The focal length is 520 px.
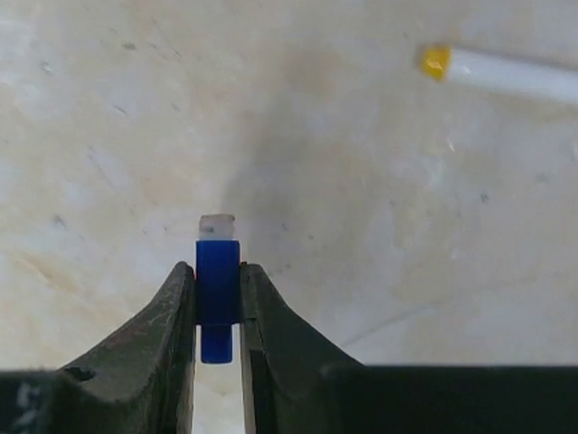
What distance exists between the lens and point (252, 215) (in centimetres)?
17.0

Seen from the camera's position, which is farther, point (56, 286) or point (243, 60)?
point (56, 286)

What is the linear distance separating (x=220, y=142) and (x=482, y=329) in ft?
0.348

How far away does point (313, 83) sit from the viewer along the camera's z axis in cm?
15.6

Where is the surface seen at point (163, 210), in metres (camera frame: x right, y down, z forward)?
(-0.042, -0.002, 0.171)

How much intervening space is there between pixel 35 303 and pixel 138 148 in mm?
73

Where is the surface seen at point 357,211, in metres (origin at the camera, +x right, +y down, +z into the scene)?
(0.021, -0.002, 0.169)

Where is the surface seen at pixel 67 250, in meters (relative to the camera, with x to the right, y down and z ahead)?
(-0.078, 0.012, 0.177)

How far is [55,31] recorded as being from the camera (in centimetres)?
15.3

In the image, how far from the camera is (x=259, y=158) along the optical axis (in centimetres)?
16.4

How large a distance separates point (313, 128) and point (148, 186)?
0.056 m

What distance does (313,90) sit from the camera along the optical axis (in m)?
0.157

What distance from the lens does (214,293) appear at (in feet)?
0.447

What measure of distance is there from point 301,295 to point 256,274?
51mm

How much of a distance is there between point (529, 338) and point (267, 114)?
0.372 feet

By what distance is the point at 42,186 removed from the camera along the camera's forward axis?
6.67 inches

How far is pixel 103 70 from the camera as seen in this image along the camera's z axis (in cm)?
15.6

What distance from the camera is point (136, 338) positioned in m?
0.089

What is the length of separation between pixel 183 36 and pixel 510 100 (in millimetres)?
97

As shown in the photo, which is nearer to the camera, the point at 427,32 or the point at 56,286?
the point at 427,32
